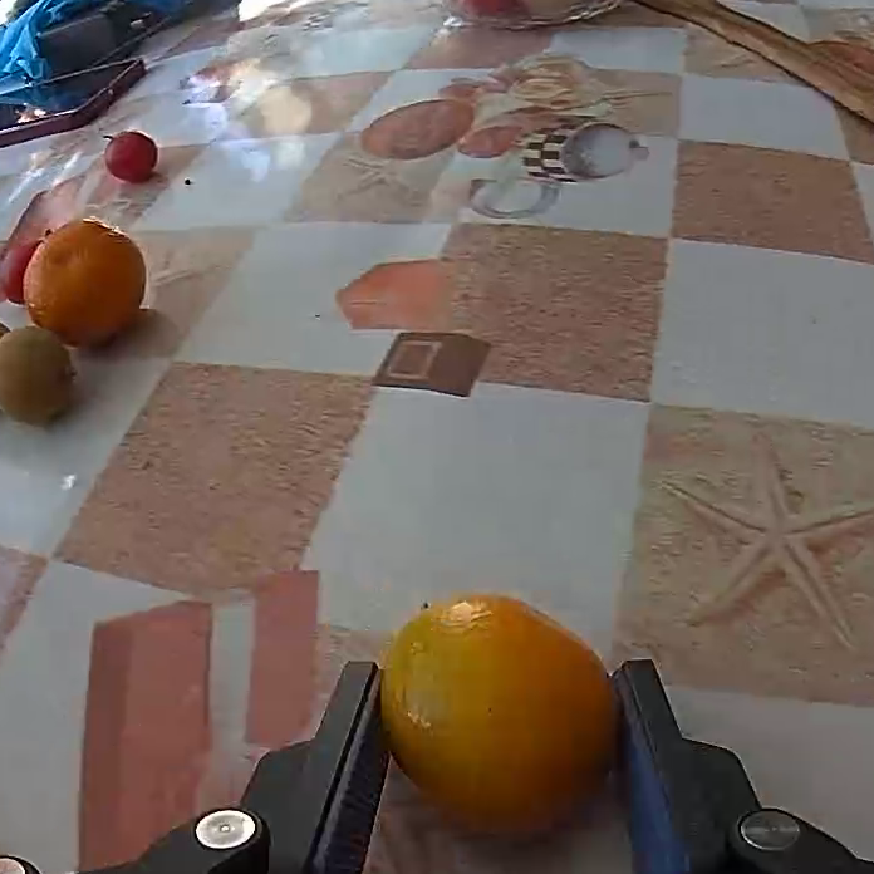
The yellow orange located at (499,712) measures 3cm across.
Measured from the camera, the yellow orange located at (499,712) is 10cm away.
